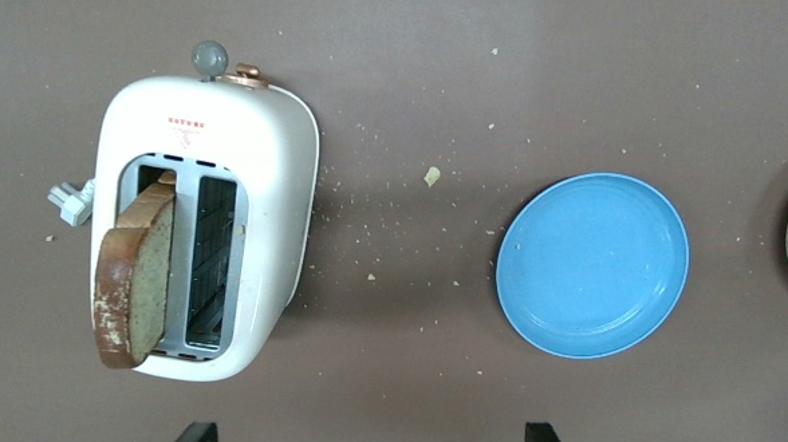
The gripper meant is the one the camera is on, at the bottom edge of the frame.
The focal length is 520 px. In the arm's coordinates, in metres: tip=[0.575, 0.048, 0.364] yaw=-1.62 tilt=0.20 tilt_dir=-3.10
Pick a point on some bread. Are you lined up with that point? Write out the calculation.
Bread: at (132, 271)
Where the gripper would land: (388, 195)
Error right in the picture ≈ -0.145 m
Error up in the picture ≈ 0.007 m (as if seen from straight overhead; perspective puts the point's pixel below the landing spot)
Picture right, in the arm's axes = (cos(yaw), sin(yaw)) = (cos(-1.62), sin(-1.62)) = (-0.049, -0.999)
Picture up, in the arm's axes = (-sin(yaw), cos(yaw)) = (0.999, -0.049)
Move = error right × picture right + error up × picture up = -0.145 × (-0.049, -0.999) + 0.007 × (0.999, -0.049) = (0.014, 0.145) m
Goal = tip + move = (0.575, 0.048) + (0.014, 0.145) = (0.589, 0.193) m
Distance to move = √(0.014² + 0.145²) = 0.146 m
Lined up (within 0.02 m)? 0.146 ≥ 0.02, so no
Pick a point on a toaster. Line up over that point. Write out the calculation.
Toaster: at (236, 138)
Where the gripper would land: (388, 195)
Error right in the picture ≈ -0.097 m
Error up in the picture ≈ 0.074 m
Picture right, in the arm's axes = (cos(yaw), sin(yaw)) = (cos(-1.62), sin(-1.62)) = (-0.049, -0.999)
Picture up, in the arm's axes = (-sin(yaw), cos(yaw)) = (0.999, -0.049)
Move = error right × picture right + error up × picture up = -0.097 × (-0.049, -0.999) + 0.074 × (0.999, -0.049) = (0.079, 0.093) m
Goal = tip + move = (0.575, 0.048) + (0.079, 0.093) = (0.654, 0.141) m
Distance to move = √(0.079² + 0.093²) = 0.122 m
Lined up before the move (within 0.02 m)? 0.122 ≥ 0.02, so no
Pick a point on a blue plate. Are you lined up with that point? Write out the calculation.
Blue plate: at (594, 255)
Where the gripper would land: (388, 195)
Error right in the picture ≈ 0.214 m
Error up in the picture ≈ -0.068 m
Picture right, in the arm's axes = (cos(yaw), sin(yaw)) = (cos(-1.62), sin(-1.62)) = (-0.049, -0.999)
Picture up, in the arm's axes = (-sin(yaw), cos(yaw)) = (0.999, -0.049)
Move = error right × picture right + error up × picture up = 0.214 × (-0.049, -0.999) + (-0.068) × (0.999, -0.049) = (-0.078, -0.210) m
Goal = tip + move = (0.575, 0.048) + (-0.078, -0.210) = (0.497, -0.162) m
Distance to move = √((-0.078)² + (-0.210)²) = 0.224 m
Lined up (within 0.02 m)? 0.224 ≥ 0.02, so no
